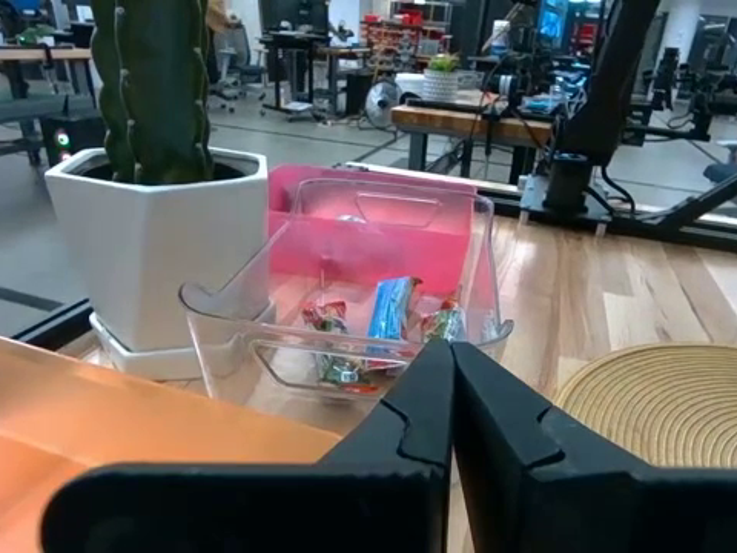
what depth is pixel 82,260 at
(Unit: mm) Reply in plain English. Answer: The depth of pixel 82,260 is 341 millimetres.
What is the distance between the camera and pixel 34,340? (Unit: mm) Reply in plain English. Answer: From the viewpoint of this photo, pixel 34,340 is 390 millimetres away.
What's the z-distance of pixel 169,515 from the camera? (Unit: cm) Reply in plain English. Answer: The distance between the lens and pixel 169,515 is 3.5 centimetres.
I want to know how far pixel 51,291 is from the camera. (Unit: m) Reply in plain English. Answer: From the lens, pixel 51,291 is about 2.208 metres away.
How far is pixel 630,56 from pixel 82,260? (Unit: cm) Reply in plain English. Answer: Between pixel 630,56 and pixel 82,260, the distance is 58.5 centimetres.
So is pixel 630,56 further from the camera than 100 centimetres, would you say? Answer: No.
